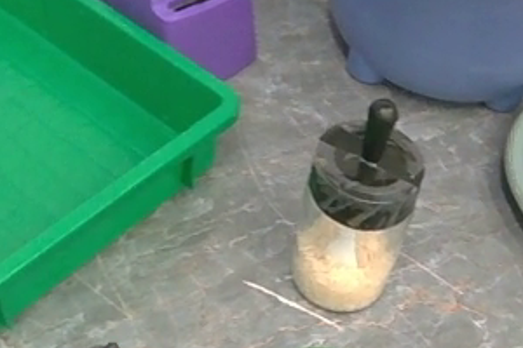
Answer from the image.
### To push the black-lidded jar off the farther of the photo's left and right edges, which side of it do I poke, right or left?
Right.

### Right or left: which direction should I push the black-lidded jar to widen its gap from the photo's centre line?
Right.

